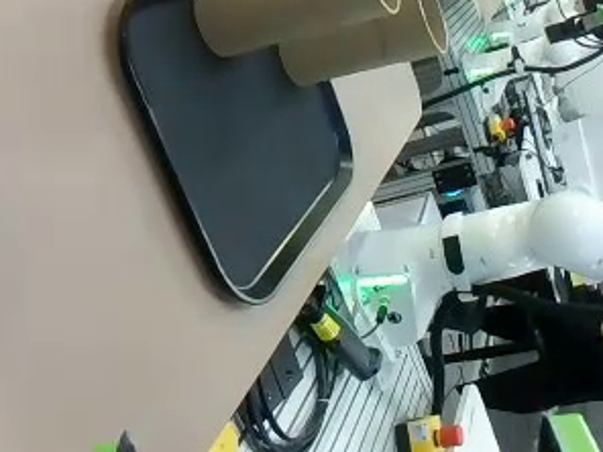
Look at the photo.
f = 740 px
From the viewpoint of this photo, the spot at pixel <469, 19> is 274.3 centimetres away.
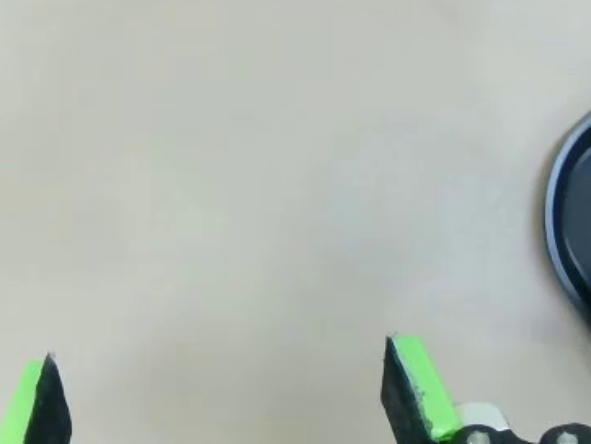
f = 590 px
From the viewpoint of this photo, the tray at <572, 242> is 28.5 centimetres away.
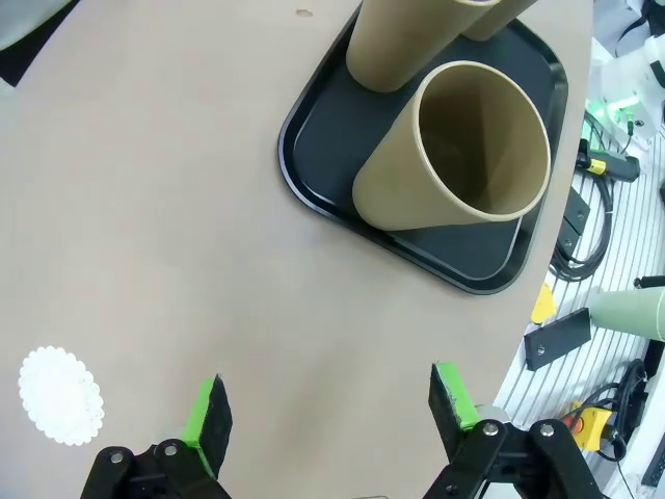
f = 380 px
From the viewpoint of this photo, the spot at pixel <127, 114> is 28.6 centimetres away.
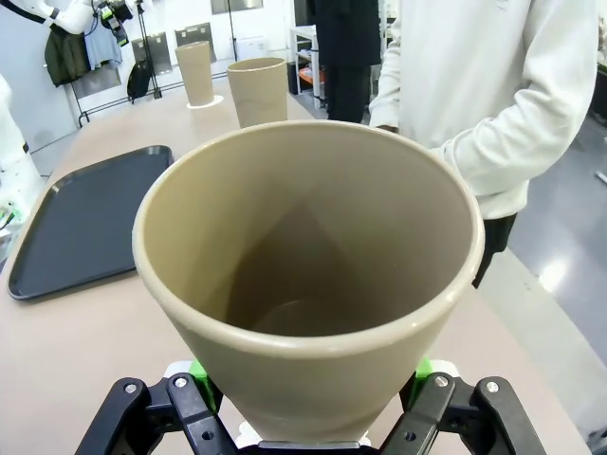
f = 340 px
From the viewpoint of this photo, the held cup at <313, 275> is 14.6 centimetres away.
